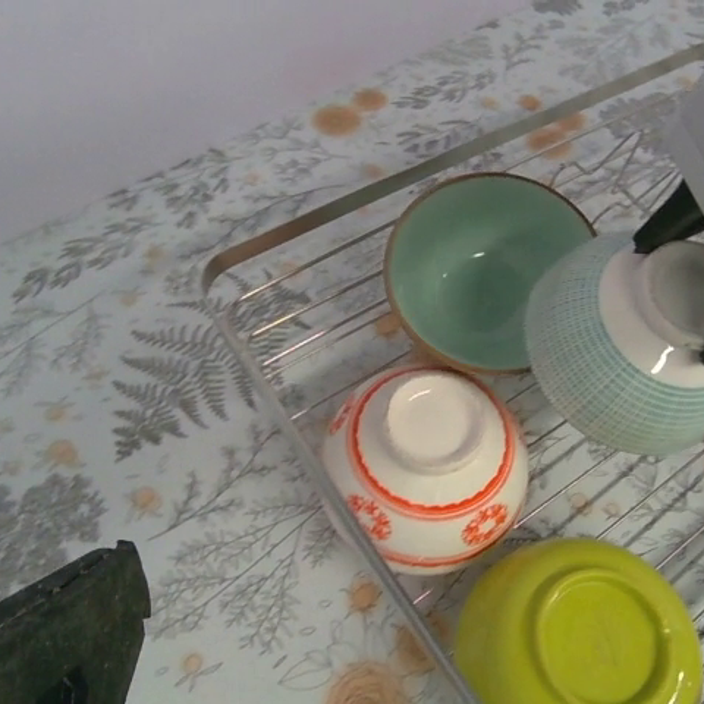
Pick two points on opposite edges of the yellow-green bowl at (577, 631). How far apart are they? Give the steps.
Real span ≈ 10.2 cm
Edges: (459, 621), (690, 621)
Span in the image = 690 − 459 = 231 px
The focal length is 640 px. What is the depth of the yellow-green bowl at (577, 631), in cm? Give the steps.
Distance = focal length × real span / span in the image = 640 × 10.2 / 231 = 28.3 cm
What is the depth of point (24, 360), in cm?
39.1
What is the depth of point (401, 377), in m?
0.323
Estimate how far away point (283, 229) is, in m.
0.321
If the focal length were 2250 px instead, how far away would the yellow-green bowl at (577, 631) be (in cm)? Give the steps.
Distance = focal length × real span / span in the image = 2250 × 10.2 / 231 = 99.4 cm
